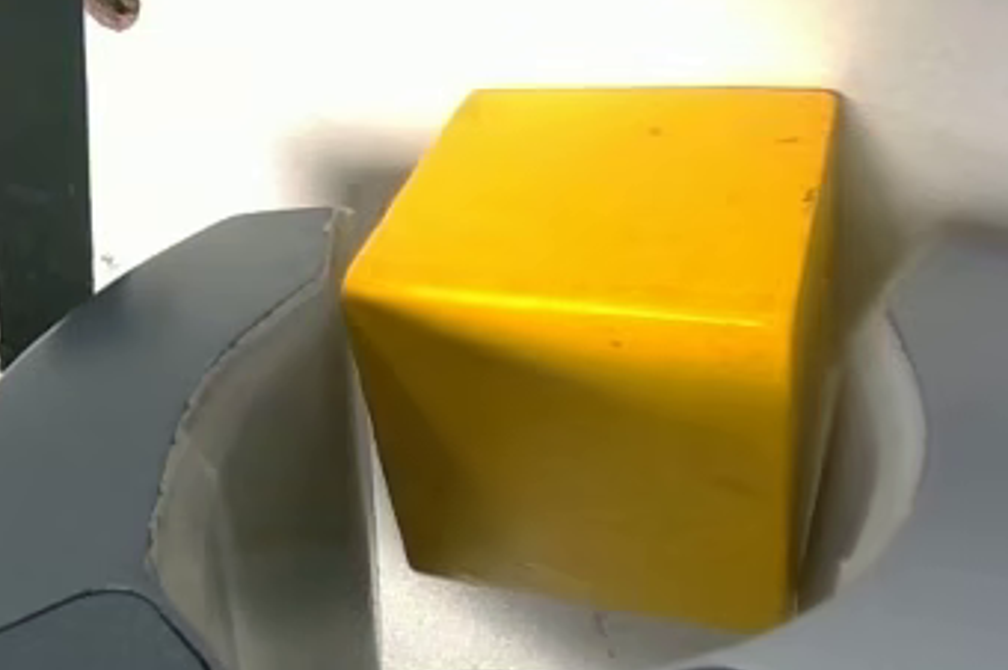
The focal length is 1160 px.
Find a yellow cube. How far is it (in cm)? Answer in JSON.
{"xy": [588, 294], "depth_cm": 10.0}
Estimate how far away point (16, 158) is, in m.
0.17
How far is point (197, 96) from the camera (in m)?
0.15
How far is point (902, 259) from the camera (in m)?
0.13
